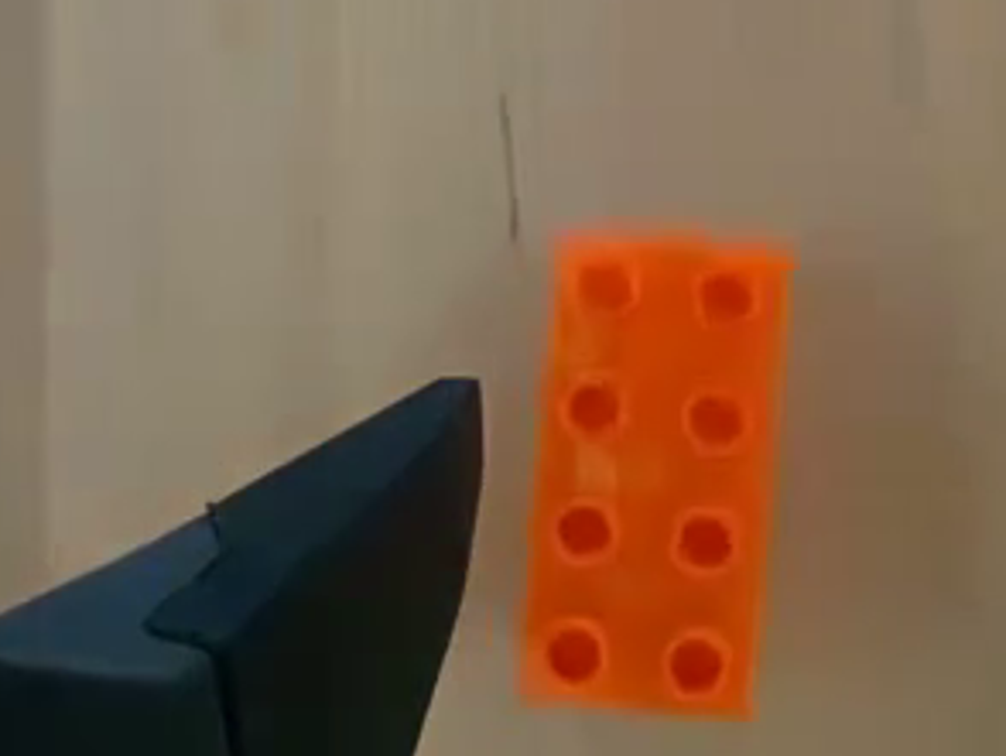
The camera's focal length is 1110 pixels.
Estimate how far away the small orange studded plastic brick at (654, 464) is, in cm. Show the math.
Real span: about 6.4 cm
Opposite edges: (632, 708), (676, 231)
Span in the image = sqrt((676 - 632)^2 + (708 - 231)^2) = 479 px
Distance from the camera = focal length * real span / span in the image = 1110 * 6.4 / 479 = 14.8 cm
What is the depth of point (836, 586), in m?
0.17
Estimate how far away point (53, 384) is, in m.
0.18
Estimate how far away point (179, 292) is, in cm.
17.8
